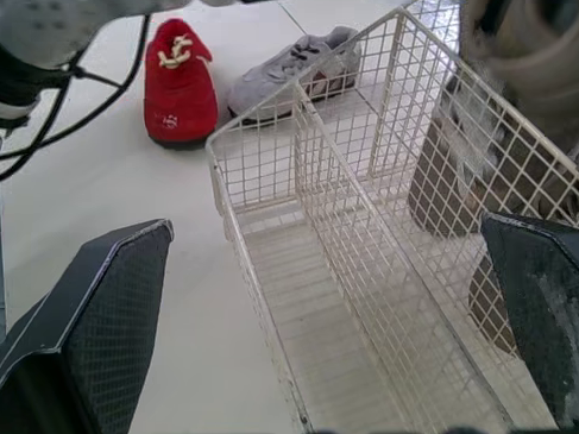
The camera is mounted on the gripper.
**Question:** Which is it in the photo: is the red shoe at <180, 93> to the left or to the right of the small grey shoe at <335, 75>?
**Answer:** left

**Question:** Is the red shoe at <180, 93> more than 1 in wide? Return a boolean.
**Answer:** true

